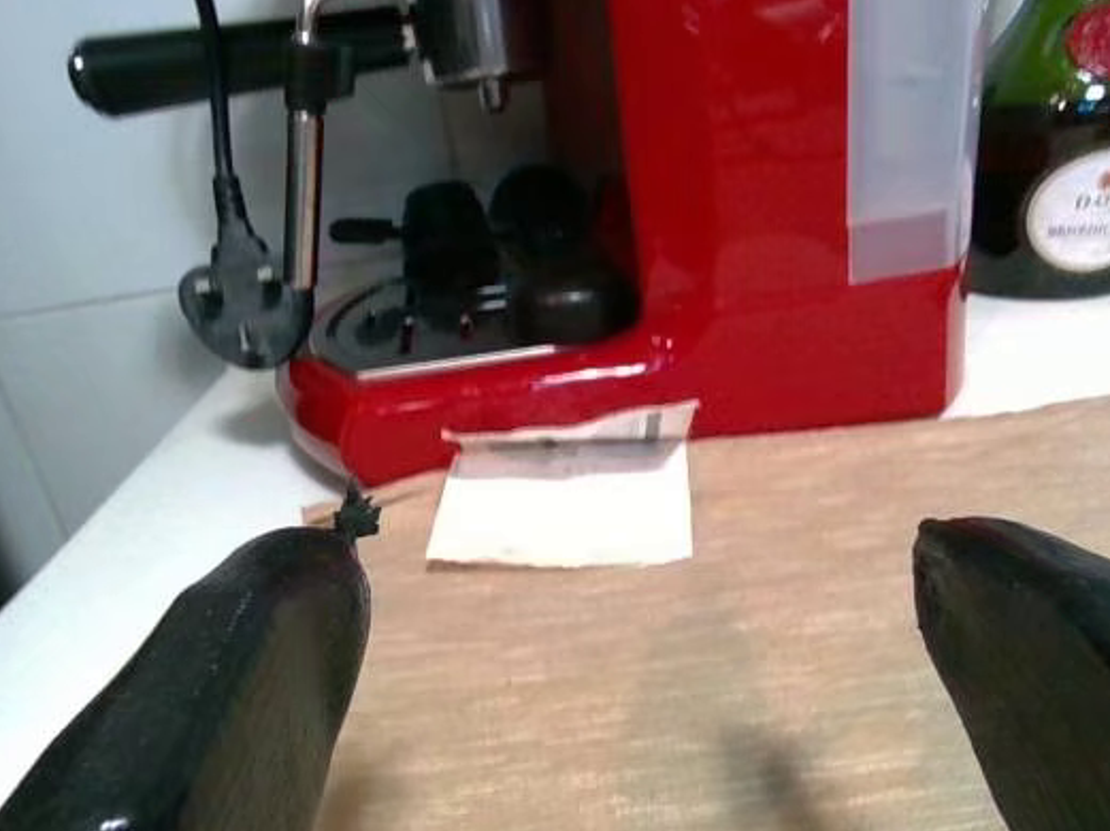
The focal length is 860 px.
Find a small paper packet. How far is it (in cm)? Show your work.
Position in the image: (565, 512)
Endpoints: (441, 491), (688, 482)
Span in pixels = √((688 − 441)² + (491 − 482)²) = 247 px
Actual span ≈ 7.9 cm
Distance = focal length × actual span / span in pixels = 860 × 7.9 / 247 = 27.5 cm
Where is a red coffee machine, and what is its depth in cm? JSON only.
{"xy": [733, 180], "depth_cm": 26.9}
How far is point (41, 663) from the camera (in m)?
0.241
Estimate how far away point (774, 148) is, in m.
0.266
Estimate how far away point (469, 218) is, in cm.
45.9
